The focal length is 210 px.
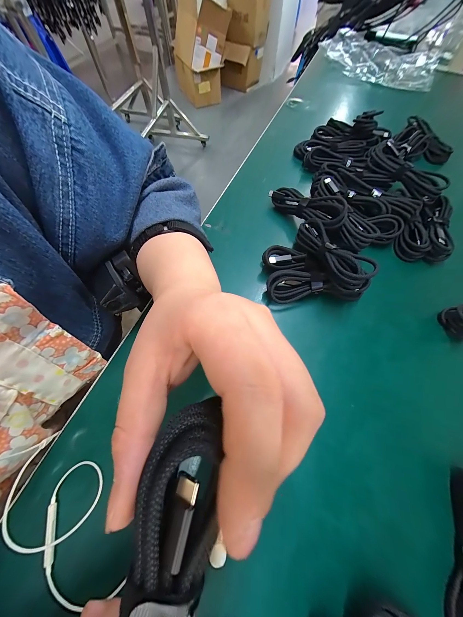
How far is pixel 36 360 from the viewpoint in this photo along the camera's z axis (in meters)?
0.16

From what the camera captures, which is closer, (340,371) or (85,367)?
(85,367)

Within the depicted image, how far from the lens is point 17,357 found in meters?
0.15

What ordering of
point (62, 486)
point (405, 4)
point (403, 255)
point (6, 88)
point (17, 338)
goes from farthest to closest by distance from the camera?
point (405, 4), point (403, 255), point (62, 486), point (17, 338), point (6, 88)

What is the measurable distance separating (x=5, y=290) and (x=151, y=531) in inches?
5.79

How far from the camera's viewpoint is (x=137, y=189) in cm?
19.8

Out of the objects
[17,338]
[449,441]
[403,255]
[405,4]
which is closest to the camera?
[17,338]

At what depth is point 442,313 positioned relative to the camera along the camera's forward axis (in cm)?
24.7

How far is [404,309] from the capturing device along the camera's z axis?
0.853 ft

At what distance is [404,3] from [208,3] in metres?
1.79

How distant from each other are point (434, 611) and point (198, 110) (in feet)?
9.27

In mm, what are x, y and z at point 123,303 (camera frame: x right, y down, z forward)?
(-97, -5, 191)

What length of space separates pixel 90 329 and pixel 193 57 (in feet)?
8.10

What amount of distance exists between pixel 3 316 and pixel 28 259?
1.56 inches

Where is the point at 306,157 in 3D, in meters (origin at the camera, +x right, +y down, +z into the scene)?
(0.125, -0.252, 0.358)

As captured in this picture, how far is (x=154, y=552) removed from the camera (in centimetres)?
6.4

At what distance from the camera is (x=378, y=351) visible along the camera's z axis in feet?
0.75

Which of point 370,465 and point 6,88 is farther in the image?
point 370,465

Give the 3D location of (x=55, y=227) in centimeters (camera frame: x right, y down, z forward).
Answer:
(-13.4, -6.1, 16.3)

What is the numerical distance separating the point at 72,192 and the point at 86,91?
10.5 cm

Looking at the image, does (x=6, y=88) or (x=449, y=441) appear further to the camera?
(x=449, y=441)

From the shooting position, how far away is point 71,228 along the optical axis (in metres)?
0.17

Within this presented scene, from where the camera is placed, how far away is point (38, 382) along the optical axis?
0.16 meters
